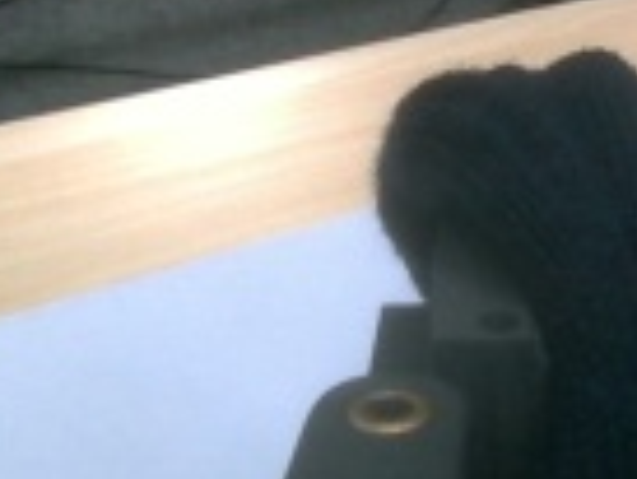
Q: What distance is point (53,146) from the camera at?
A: Maybe 38.0 cm.
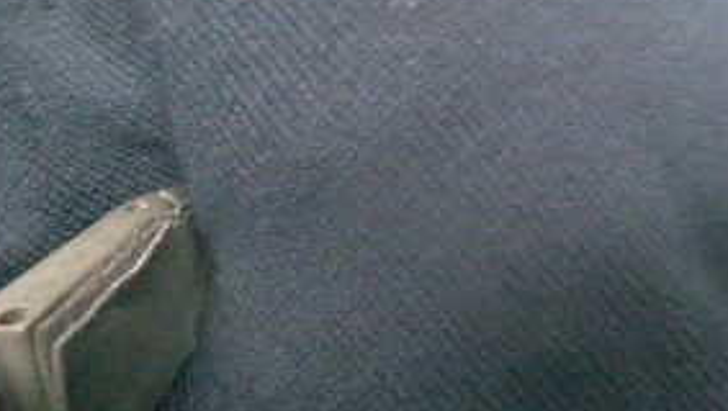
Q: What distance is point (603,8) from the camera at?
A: Maybe 8.0 cm.
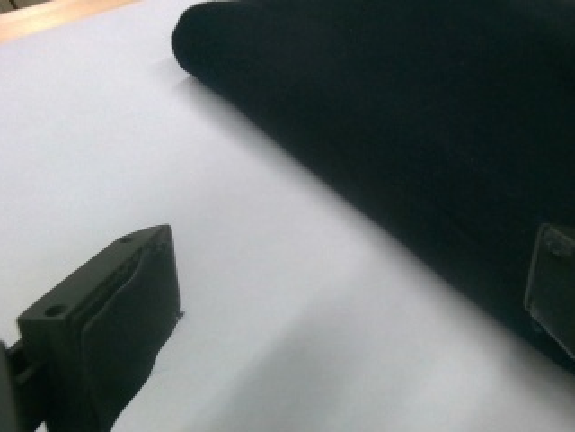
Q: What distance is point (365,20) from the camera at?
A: Maybe 24.1 cm.
